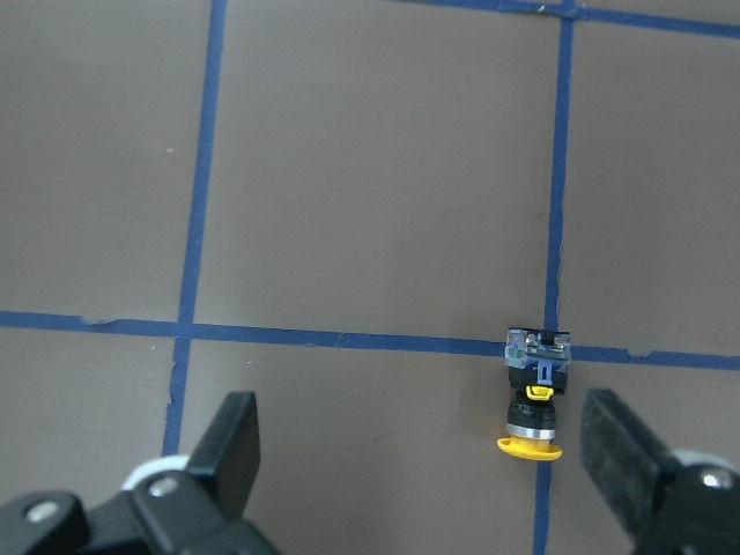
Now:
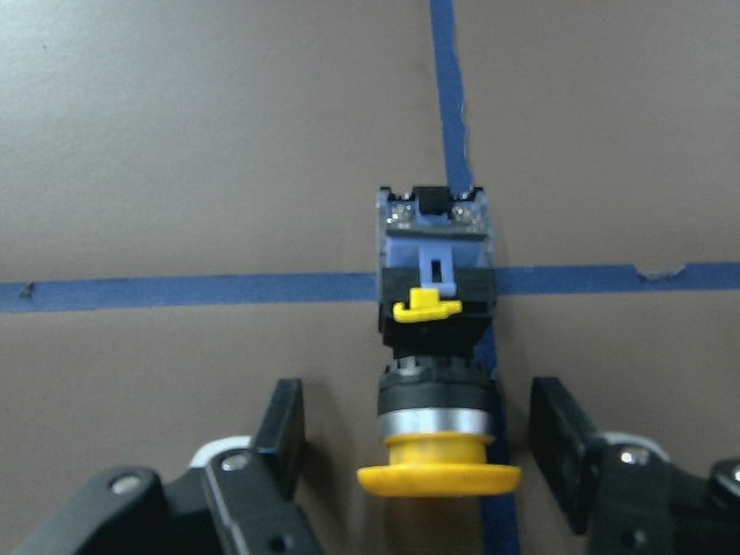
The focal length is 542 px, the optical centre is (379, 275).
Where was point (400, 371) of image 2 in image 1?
[523, 411]
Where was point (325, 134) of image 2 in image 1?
[485, 258]
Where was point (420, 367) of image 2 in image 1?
[532, 411]
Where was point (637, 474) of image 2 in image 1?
on the gripper
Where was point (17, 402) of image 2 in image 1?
[345, 391]
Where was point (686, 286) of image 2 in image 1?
[648, 362]
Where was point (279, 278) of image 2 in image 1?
[459, 341]
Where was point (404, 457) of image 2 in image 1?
[518, 442]
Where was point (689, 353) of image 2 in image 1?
[640, 395]
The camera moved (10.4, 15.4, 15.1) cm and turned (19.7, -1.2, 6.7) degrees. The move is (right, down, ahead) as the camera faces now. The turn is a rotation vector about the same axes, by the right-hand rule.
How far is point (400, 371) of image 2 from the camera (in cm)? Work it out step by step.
In image 1: (523, 411)
Lens distortion: small
Without the rotation = (523, 411) rotated by (-19.7, 1.2, -6.7) degrees = (589, 616)
Parallax in y = 616 - 371 = 245 px
Pixels from centre = 616 - 275 = 341 px
Depth = (focal length · move down - pixels from centre · move ahead) / parallax = (542 · 15.4 - 341 · 15.1) / 245 = (8346.8 - 5149.1) / 245 = 3197.7 / 245 = 13.1 cm
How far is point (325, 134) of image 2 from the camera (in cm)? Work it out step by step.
In image 1: (485, 258)
Lens distortion: small
Without the rotation = (485, 258) rotated by (-19.7, 1.2, -6.7) degrees = (511, 436)
Parallax in y = 436 - 134 = 302 px
Pixels from centre = 436 - 275 = 161 px
Depth = (focal length · move down - pixels from centre · move ahead) / parallax = (542 · 15.4 - 161 · 15.1) / 302 = (8346.8 - 2431.1) / 302 = 5915.7 / 302 = 19.6 cm
